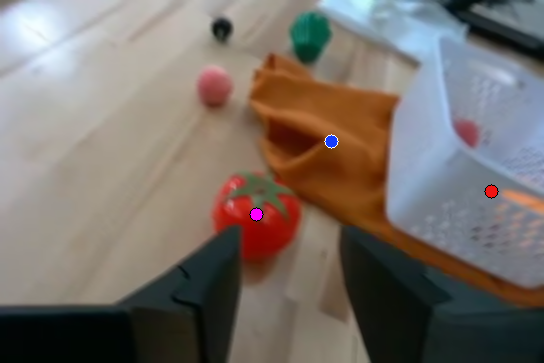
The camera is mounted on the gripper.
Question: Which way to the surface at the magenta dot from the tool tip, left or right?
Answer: Left.

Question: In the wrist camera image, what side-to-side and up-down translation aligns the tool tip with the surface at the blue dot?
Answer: Right 36 mm, up 3 mm.

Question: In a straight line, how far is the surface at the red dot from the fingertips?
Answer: About 141 mm.

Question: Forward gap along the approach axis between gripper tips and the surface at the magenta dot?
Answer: About 69 mm.

